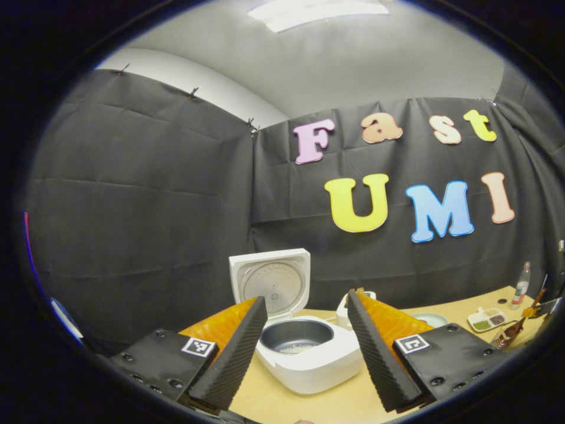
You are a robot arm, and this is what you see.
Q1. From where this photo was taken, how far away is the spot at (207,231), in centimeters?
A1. Around 101.0 centimeters.

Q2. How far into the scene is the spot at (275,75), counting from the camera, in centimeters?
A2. Around 205.2 centimeters.

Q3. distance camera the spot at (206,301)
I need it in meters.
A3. Around 0.891 meters.

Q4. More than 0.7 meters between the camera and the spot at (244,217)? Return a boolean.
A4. True

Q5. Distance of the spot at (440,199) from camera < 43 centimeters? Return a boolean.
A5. False

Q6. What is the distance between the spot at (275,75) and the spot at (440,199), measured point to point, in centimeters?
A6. Around 273.4 centimeters.

